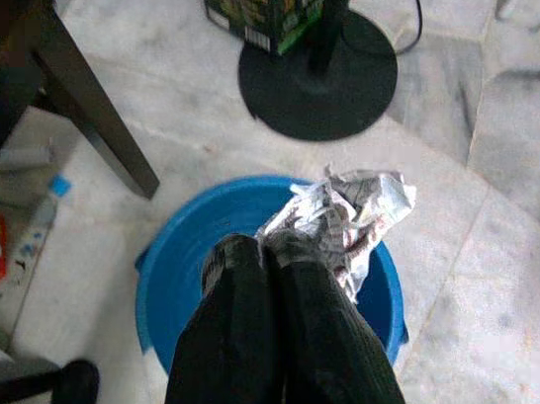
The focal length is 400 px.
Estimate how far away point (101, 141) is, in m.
0.464
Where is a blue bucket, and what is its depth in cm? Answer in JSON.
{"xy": [174, 249], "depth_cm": 44.3}
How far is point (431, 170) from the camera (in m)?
0.680
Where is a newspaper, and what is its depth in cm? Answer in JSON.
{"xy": [350, 209], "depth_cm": 11.5}
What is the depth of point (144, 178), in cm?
61.9
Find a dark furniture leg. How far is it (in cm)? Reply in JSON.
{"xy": [75, 92], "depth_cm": 37.1}
